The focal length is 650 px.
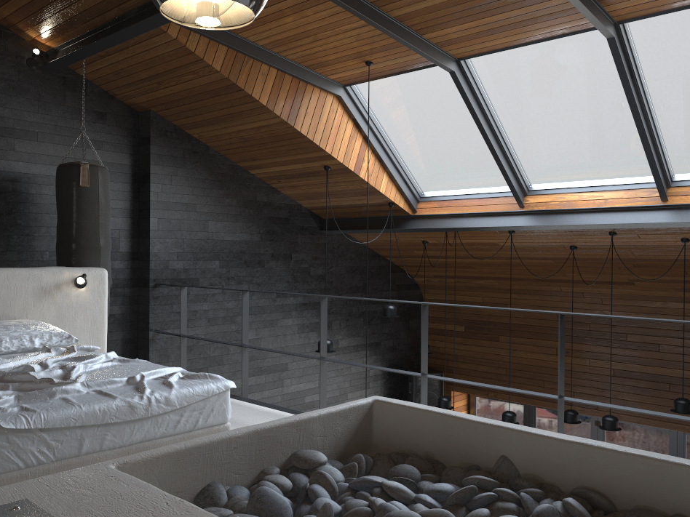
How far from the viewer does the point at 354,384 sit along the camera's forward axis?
8.64 meters

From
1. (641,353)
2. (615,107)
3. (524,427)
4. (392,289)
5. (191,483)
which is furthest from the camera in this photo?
(392,289)

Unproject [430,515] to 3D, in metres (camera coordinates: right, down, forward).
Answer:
(0.25, 0.75, 1.89)

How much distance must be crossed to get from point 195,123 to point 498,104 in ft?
9.60

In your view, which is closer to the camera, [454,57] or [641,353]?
[454,57]

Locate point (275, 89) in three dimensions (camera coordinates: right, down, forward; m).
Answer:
(-0.62, -1.50, 5.72)

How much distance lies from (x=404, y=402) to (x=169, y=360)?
4274 millimetres

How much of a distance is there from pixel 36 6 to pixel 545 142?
4413 mm

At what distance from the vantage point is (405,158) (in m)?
6.93

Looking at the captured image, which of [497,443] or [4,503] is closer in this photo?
[4,503]

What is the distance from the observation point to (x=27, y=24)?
5.36 m

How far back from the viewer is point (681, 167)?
5.41m

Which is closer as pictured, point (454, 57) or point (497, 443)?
point (497, 443)

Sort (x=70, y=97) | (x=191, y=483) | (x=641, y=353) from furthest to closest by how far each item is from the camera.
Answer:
(x=641, y=353)
(x=70, y=97)
(x=191, y=483)

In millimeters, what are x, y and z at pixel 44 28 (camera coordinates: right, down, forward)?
(-2505, -1914, 5356)

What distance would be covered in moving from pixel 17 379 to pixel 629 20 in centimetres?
441

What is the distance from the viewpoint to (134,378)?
9.45ft

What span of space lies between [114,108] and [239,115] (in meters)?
1.32

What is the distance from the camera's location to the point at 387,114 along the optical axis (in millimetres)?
6517

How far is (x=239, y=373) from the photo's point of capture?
720 cm

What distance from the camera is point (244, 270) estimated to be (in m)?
7.24

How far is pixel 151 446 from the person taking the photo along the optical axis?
2.68 meters

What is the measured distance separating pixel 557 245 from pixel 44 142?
17.0 ft
